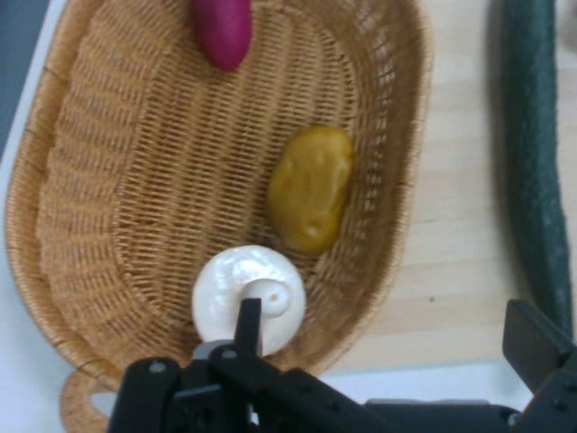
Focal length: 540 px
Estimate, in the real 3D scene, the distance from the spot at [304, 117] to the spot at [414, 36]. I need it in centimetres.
10.5
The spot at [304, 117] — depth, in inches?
17.0
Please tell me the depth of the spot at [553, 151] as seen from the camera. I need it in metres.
0.391
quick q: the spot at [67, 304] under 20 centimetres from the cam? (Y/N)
N.
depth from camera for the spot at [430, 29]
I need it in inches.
14.4
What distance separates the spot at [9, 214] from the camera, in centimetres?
36.2
